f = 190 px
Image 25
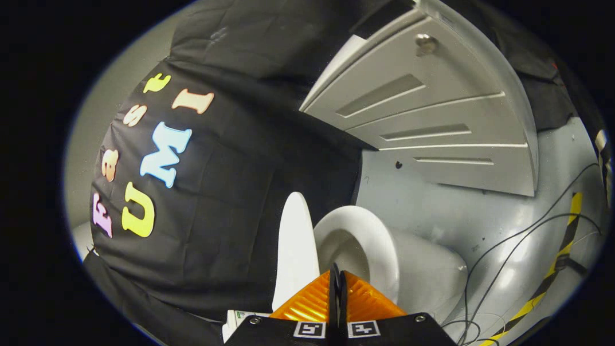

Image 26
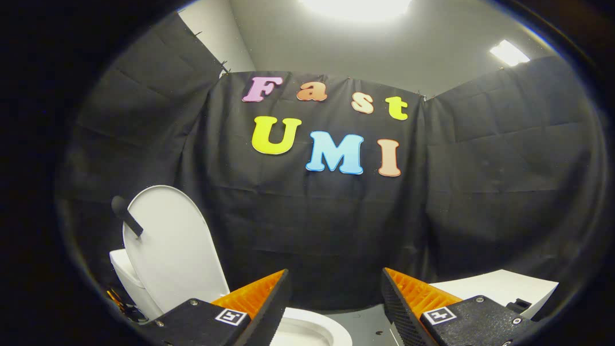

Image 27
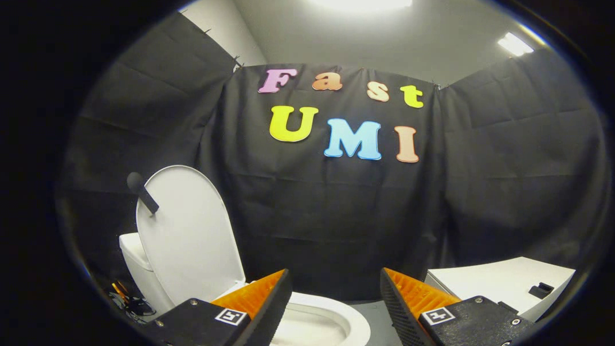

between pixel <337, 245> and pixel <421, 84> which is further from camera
pixel <421, 84>
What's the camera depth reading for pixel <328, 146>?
about 46.0 in
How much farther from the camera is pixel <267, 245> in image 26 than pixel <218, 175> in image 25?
11.7 in
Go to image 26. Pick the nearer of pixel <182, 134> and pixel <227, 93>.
pixel <182, 134>
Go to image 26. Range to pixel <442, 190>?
about 37.6 in
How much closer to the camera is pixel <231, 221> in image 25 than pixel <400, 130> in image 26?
19.4 in
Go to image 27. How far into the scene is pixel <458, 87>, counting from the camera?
about 38.1 in
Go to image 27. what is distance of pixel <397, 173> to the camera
about 43.7 in
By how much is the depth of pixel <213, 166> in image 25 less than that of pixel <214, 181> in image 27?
14.9 in
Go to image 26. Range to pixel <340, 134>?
about 48.2 in
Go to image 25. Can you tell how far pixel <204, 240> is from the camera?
about 28.2 in
